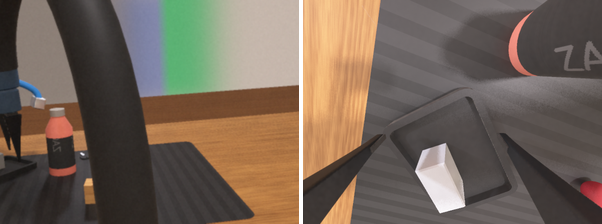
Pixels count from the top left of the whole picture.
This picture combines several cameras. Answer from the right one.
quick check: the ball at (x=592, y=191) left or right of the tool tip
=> right
